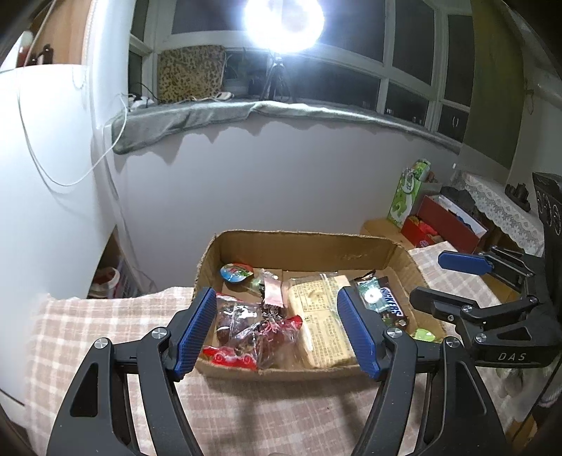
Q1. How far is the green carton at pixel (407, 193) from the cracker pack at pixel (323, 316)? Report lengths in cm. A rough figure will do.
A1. Around 82 cm.

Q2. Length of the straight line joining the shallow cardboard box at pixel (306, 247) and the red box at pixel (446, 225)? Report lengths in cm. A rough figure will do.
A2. Somewhere around 74 cm.

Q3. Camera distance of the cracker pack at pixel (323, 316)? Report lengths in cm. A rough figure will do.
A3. Roughly 20 cm.

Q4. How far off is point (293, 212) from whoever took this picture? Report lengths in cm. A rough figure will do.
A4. 76 cm or so.

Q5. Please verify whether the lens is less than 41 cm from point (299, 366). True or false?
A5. true

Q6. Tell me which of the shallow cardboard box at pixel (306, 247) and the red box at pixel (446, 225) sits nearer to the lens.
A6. The closer one is the shallow cardboard box.

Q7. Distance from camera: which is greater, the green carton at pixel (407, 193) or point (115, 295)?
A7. Probably the green carton at pixel (407, 193).

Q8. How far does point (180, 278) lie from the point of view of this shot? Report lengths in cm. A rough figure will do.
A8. About 79 cm from the camera.

